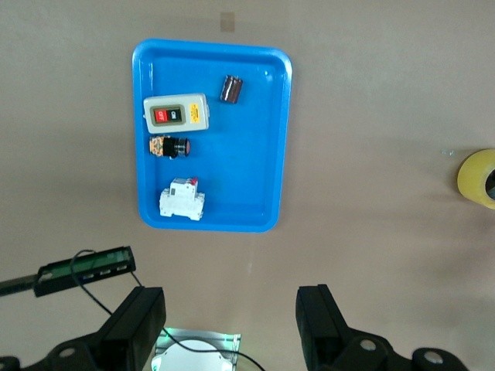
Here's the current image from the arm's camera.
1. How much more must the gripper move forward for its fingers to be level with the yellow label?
About 0.339 m along the axis.
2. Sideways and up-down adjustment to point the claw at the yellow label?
0.082 m to the left and 0.165 m up should do it.
